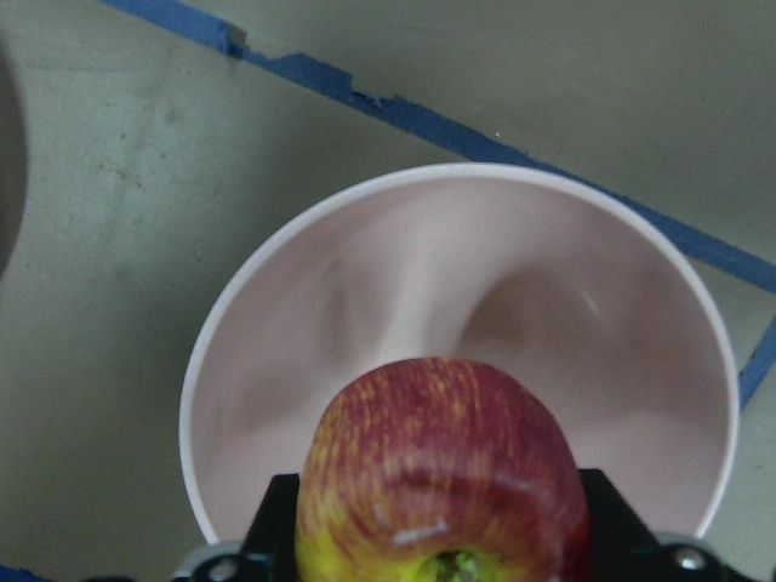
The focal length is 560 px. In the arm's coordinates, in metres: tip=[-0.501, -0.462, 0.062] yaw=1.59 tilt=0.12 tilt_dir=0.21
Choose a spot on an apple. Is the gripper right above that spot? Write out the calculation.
Apple: at (440, 475)
Going straight down, the gripper lands at: (418, 402)
Offset right in the image ≈ -0.003 m
Offset up in the image ≈ 0.032 m, ignoring height (the point only appears below the landing spot because of the viewpoint)
Image right, in the arm's axes = (cos(yaw), sin(yaw)) = (cos(1.59), sin(1.59)) = (-0.019, 1.000)
Image up, in the arm's axes = (-sin(yaw), cos(yaw)) = (-1.000, -0.019)
Move = offset right × image right + offset up × image up = -0.003 × (-0.019, 1.000) + 0.032 × (-1.000, -0.019) = (-0.032, -0.004) m
Target = tip + move = (-0.501, -0.462) + (-0.032, -0.004) = (-0.533, -0.466) m
Distance to move = √((-0.032)² + (-0.004)²) = 0.032 m
Lined up (within 0.02 m)? 0.032 ≥ 0.02, so no
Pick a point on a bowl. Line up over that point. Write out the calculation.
Bowl: at (511, 267)
Going straight down, the gripper lands at: (418, 402)
Offset right in the image ≈ 0.034 m
Offset up in the image ≈ 0.054 m
Image right, in the arm's axes = (cos(yaw), sin(yaw)) = (cos(1.59), sin(1.59)) = (-0.019, 1.000)
Image up, in the arm's axes = (-sin(yaw), cos(yaw)) = (-1.000, -0.019)
Move = offset right × image right + offset up × image up = 0.034 × (-0.019, 1.000) + 0.054 × (-1.000, -0.019) = (-0.055, 0.033) m
Target = tip + move = (-0.501, -0.462) + (-0.055, 0.033) = (-0.556, -0.429) m
Distance to move = √((-0.055)² + 0.033²) = 0.064 m
Lined up to begin with (within 0.02 m)? 0.064 ≥ 0.02, so no
